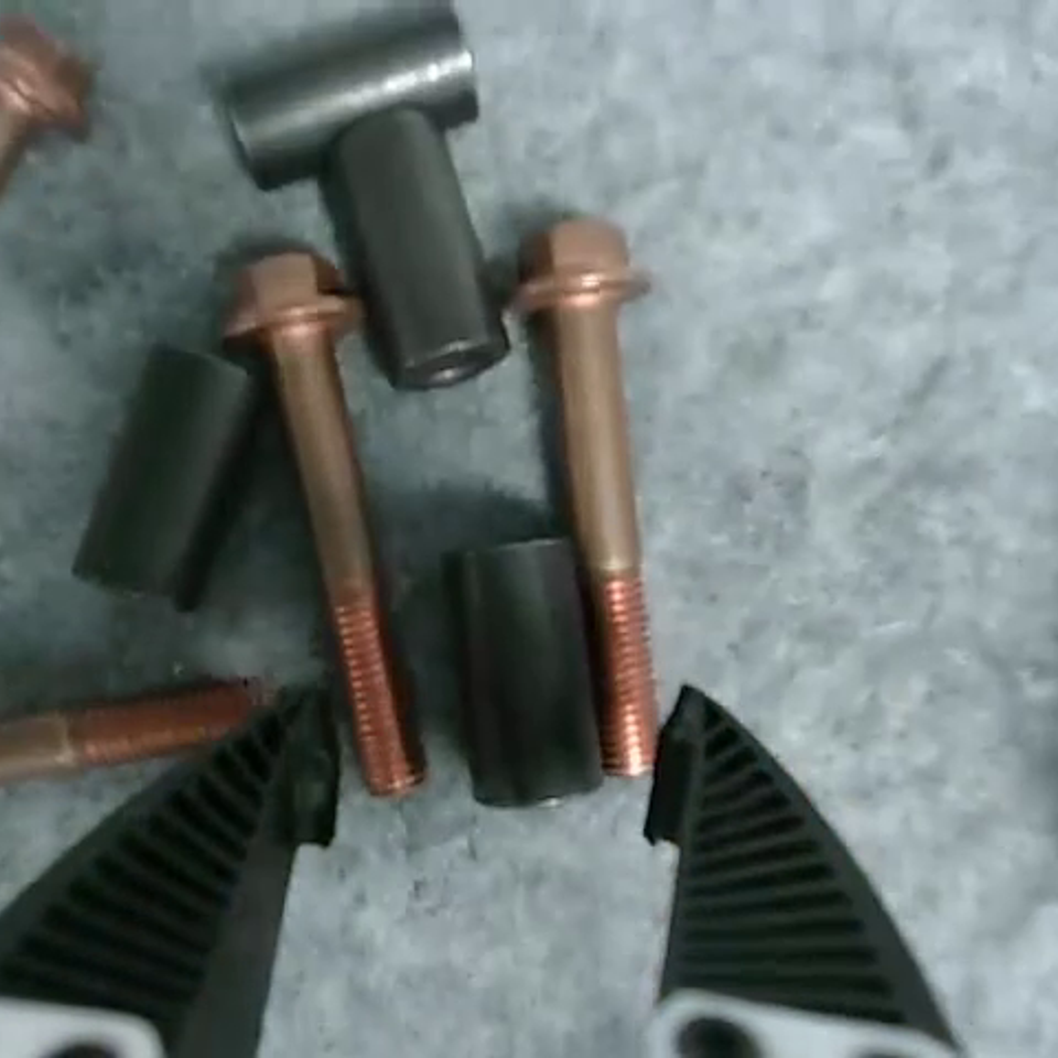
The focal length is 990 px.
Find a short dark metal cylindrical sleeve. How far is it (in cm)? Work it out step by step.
Position in the image: (532, 721)
Edges: (512, 544), (538, 801)
Size in pixels = √((538 − 512)² + (801 − 544)²) = 258 px
Physical size ≈ 3.3 cm
Distance = focal length × physical size / size in pixels = 990 × 3.3 / 258 = 12.7 cm
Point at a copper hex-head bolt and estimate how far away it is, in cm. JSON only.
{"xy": [31, 78], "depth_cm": 14.0}
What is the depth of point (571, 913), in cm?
13.9
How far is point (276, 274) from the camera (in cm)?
13.6
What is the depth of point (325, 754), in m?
0.117
